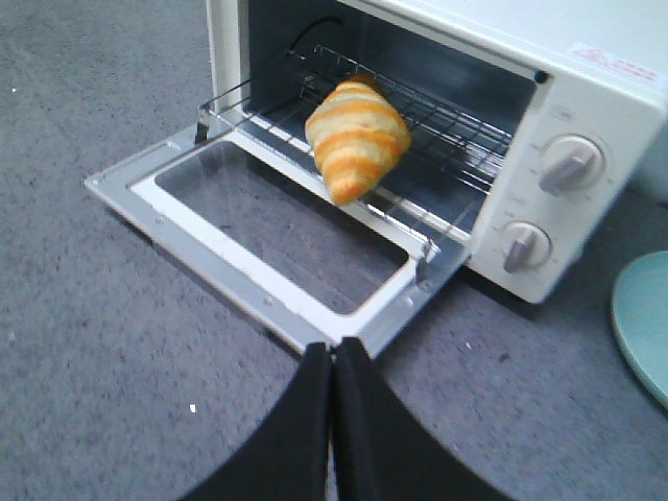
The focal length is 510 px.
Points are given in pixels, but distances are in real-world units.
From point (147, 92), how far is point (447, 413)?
1.595 ft

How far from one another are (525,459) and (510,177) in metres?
0.187

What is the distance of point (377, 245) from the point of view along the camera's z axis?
18.10 inches

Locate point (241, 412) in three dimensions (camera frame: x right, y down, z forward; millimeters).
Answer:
(-64, 114, 338)

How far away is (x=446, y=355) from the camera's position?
38.7 centimetres

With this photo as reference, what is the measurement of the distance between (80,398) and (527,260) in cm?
32.0

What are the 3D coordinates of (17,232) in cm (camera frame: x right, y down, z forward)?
(-26.7, -0.6, 42.9)

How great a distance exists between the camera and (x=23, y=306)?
1.242 feet

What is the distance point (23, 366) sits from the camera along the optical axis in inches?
13.59

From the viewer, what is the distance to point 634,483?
1.090 ft

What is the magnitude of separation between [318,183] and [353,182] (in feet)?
0.267

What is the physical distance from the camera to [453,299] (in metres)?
0.427

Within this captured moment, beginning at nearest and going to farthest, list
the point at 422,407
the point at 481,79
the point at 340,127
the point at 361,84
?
the point at 422,407 → the point at 340,127 → the point at 361,84 → the point at 481,79

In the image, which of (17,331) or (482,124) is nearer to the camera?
(17,331)

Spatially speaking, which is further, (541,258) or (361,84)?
(361,84)

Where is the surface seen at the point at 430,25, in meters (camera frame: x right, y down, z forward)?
(0.062, -0.144, 0.345)

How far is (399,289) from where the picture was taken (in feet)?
1.257

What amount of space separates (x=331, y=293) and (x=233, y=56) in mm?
241

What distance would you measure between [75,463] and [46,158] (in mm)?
315

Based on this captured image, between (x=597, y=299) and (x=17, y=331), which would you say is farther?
(x=597, y=299)

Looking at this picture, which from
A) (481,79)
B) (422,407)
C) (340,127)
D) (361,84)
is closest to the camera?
(422,407)

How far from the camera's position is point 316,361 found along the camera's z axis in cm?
10.0

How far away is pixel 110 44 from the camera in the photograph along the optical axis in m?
0.671
